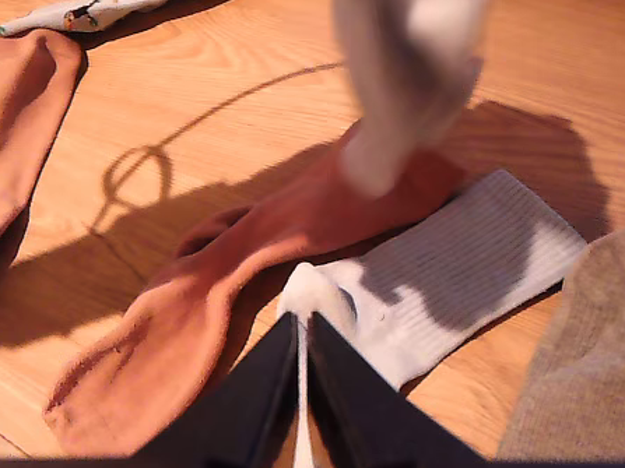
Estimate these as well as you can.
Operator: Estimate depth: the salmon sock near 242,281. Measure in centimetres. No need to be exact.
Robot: 33
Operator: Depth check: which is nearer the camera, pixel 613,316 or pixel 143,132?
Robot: pixel 613,316
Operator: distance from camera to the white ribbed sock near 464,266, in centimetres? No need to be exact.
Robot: 32
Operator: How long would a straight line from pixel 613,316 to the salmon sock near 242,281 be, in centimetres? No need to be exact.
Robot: 17
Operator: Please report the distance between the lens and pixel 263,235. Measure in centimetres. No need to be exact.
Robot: 33
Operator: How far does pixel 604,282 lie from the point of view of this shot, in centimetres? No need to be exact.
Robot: 30
